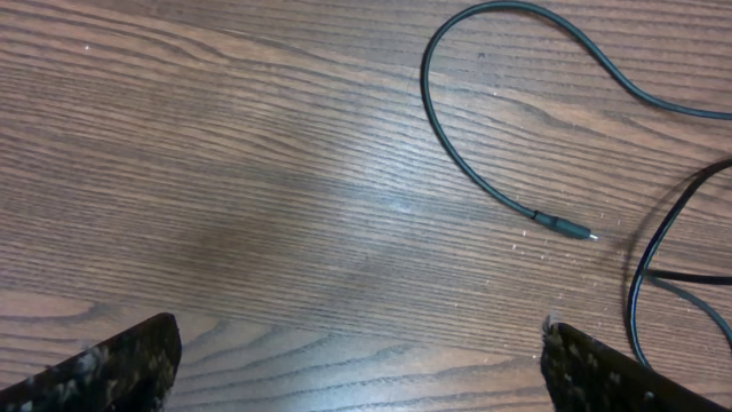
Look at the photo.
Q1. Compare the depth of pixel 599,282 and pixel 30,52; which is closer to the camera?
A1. pixel 30,52

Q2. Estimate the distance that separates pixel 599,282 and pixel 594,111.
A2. 10.9 centimetres

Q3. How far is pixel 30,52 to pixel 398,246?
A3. 22.9 centimetres

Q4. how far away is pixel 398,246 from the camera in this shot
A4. 22.4 centimetres

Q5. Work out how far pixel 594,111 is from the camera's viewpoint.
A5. 23.2 centimetres

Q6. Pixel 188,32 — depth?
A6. 20.7 centimetres

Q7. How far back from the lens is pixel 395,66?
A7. 21.9 centimetres

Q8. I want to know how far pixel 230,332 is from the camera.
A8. 21.7 centimetres

